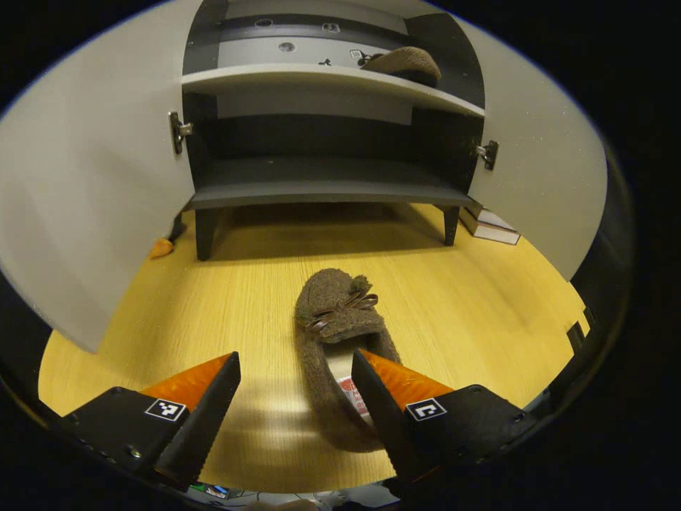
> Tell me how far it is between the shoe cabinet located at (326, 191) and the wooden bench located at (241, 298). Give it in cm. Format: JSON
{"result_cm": 20.6}
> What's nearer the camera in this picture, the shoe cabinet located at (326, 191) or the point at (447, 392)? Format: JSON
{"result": "point at (447, 392)"}
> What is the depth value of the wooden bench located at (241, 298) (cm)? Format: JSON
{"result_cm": 28.6}
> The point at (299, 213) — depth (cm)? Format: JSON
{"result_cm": 48.5}
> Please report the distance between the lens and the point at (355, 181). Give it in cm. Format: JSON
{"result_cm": 35.0}
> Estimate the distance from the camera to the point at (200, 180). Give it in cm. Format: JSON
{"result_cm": 31.1}
